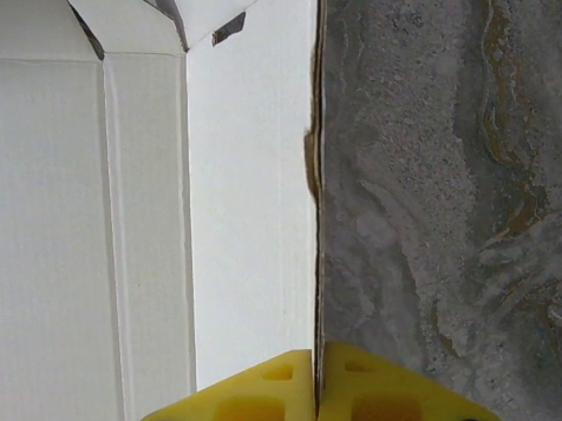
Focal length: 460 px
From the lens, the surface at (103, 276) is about 231 mm away.
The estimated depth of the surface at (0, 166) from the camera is 216 mm.
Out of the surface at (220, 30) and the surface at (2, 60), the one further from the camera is the surface at (2, 60).
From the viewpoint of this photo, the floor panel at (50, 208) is 222 mm away.
